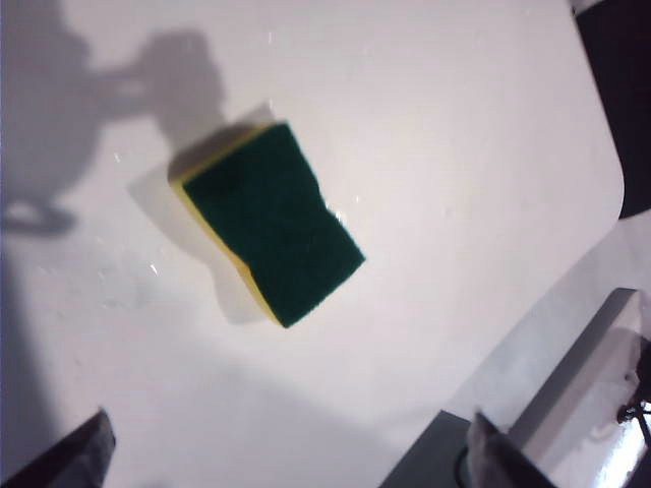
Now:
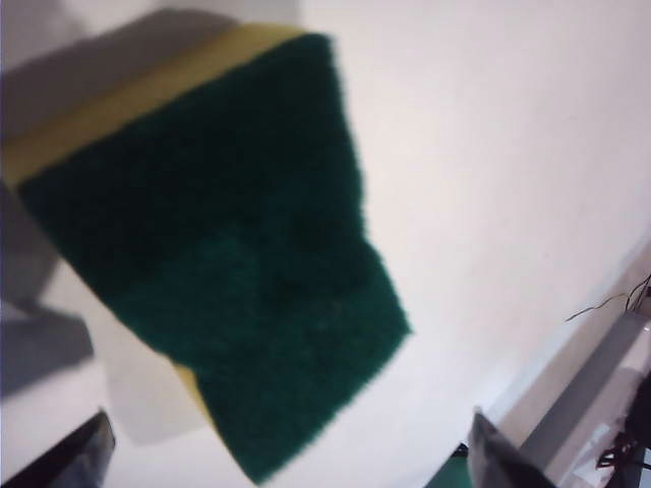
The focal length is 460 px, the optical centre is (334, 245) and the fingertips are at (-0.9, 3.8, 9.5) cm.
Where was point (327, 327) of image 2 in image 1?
[310, 249]
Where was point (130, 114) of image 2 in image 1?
[215, 160]
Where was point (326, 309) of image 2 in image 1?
[308, 240]
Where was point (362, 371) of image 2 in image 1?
[335, 274]
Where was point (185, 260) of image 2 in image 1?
[239, 210]
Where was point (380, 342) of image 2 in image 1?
[343, 260]
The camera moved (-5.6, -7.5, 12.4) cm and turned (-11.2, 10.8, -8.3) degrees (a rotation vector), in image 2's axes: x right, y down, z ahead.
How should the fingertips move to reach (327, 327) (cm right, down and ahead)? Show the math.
Match in image 1: (310, 249)
Lens distortion: small
Corrected for the turn = (310, 249) rotated by (11.2, -10.8, 8.3) degrees = (226, 147)
Disparity in y = 147 - 327 = -180 px
Pixels from centre = 147 - 245 = -98 px
Depth = (focal length * move down - pixels from centre * move ahead) / disparity = (460 * (-7.5) - (-98) * 12.4) / (-180) = (-3450 - (-1215.2)) / (-180) = -2234.8 / (-180) = 12.4 cm
Right of the camera = (x - centre x) * depth / focal length = (327 - 334) * 12.4 / 460 = -0.2 cm
Down from the camera = (y - centre y) * depth / focal length = (327 - 245) * 12.4 / 460 = 2.2 cm
Offset = (right, down, depth) - fingertips = (-0.2, 2.2, 12.4) - (-0.9, 3.8, 9.5) = (0.7, -1.6, 2.9) cm
Between the fingers? no
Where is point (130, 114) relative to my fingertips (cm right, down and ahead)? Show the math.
Match in image 1: (215, 160)
Lens distortion: small
Corrected for the turn = (215, 160) rotated by (11.2, -10.8, 8.3) degrees = (128, 26)
Disparity in y = 26 - 114 = -88 px
Pixels from centre = 26 - 245 = -219 px
Depth = (focal length * move down - pixels from centre * move ahead) / disparity = (460 * (-7.5) - (-219) * 12.4) / (-88) = (-3450 - (-2715.6)) / (-88) = -734.4 / (-88) = 8.3 cm
Right of the camera = (x - centre x) * depth / focal length = (130 - 334) * 8.3 / 460 = -3.7 cm
Down from the camera = (y - centre y) * depth / focal length = (114 - 245) * 8.3 / 460 = -2.4 cm
Offset = (right, down, depth) - fingertips = (-3.7, -2.4, 8.3) - (-0.9, 3.8, 9.5) = (-2.8, -6.2, -1.2) cm
Between the fingers? no
